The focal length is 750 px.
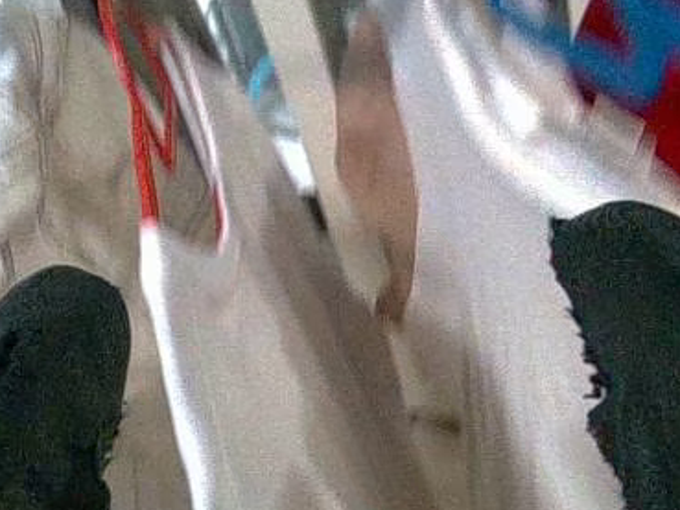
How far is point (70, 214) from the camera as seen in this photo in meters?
0.317

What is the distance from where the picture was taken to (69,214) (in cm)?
31.6

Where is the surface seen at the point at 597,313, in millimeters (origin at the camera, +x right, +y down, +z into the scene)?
(33, 7, 97)

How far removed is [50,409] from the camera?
7.6 cm

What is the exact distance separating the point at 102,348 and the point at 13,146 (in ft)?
0.759

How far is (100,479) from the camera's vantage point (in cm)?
8.6

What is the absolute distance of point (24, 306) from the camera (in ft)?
0.270

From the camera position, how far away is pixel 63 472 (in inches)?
3.04

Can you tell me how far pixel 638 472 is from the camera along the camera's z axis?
0.086 metres

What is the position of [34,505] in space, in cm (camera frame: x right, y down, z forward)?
(-2.9, 2.4, 7.0)

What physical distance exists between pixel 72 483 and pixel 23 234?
22.9 cm

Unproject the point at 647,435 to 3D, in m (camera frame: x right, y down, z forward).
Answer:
(0.034, 0.020, 0.085)

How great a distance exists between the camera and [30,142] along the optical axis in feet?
0.978

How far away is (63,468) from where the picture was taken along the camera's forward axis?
7.7 centimetres

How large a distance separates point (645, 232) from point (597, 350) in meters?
0.018

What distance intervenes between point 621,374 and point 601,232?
0.018 meters

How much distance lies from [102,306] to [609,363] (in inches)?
2.51
